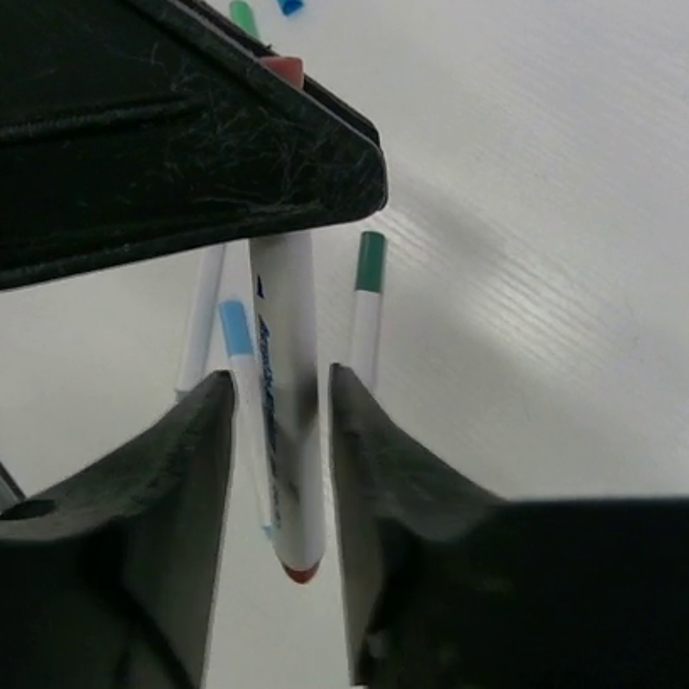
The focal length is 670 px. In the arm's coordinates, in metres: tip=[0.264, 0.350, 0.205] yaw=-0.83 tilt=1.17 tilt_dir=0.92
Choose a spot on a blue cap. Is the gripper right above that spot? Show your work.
Blue cap: at (235, 321)
Going straight down, the gripper lands at: (280, 383)
Error right in the picture ~ -0.105 m
Error up in the picture ~ 0.059 m
Picture right, in the arm's axes = (cos(yaw), sin(yaw)) = (cos(-0.83), sin(-0.83)) = (0.675, -0.738)
Picture up, in the arm's axes = (-sin(yaw), cos(yaw)) = (0.738, 0.675)
Move = error right * picture right + error up * picture up = -0.105 * (0.675, -0.738) + 0.059 * (0.738, 0.675) = (-0.027, 0.117) m
Target = tip + move = (0.264, 0.350) + (-0.027, 0.117) = (0.237, 0.467) m
Distance to move = sqrt((-0.027)**2 + 0.117**2) = 0.120 m
Lined up (within 0.02 m)? 0.120 >= 0.02, so no
